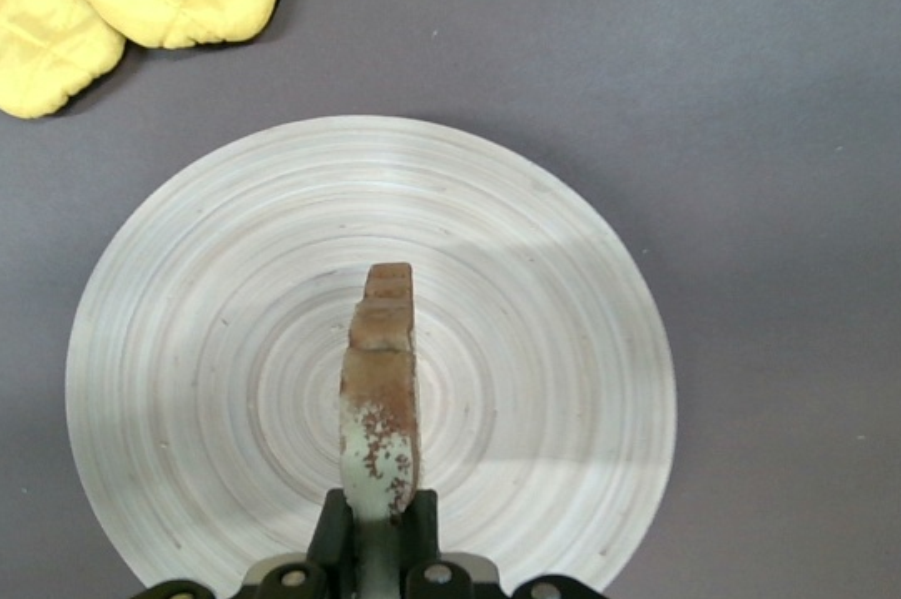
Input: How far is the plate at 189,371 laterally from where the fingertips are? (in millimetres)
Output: For the plate at 189,371: 108 mm to the left.
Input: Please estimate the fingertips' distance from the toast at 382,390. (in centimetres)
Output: About 4.2 cm straight-line.
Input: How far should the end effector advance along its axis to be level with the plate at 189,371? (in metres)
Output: 0.169 m.
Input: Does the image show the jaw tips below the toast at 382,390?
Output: Yes.
